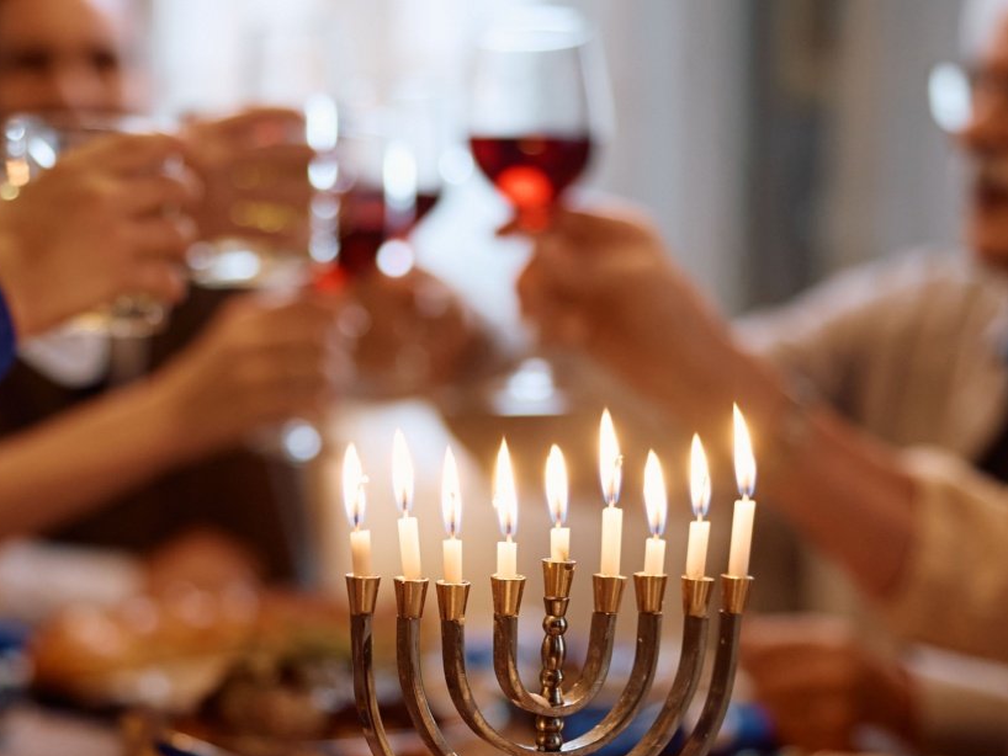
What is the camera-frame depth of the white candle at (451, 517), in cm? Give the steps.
Edge pixels: (451, 449), (452, 584)
True span across the view ≈ 6.9 cm
Span in the image = √((452 − 451)² + (584 − 449)²) = 135 px
Focal length ≈ 1800 px
Depth = focal length × true span / span in the image = 1800 × 6.9 / 135 = 92.0 cm
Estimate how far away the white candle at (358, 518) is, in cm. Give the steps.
Edge pixels: (352, 445), (359, 577)
True span across the view ≈ 6.9 cm
Span in the image = √((359 − 352)² + (577 − 445)²) = 132 px
Depth = focal length × true span / span in the image = 1800 × 6.9 / 132 = 94.1 cm
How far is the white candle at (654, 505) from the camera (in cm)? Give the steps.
Edge pixels: (655, 453), (654, 576)
True span across the view ≈ 6.2 cm
Span in the image = √((655 − 654)² + (576 − 453)²) = 123 px
Depth = focal length × true span / span in the image = 1800 × 6.2 / 123 = 90.7 cm
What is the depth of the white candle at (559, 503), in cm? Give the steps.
Edge pixels: (554, 444), (560, 562)
True span across the view ≈ 6.0 cm
Span in the image = √((560 − 554)² + (562 − 444)²) = 118 px
Depth = focal length × true span / span in the image = 1800 × 6.0 / 118 = 91.5 cm
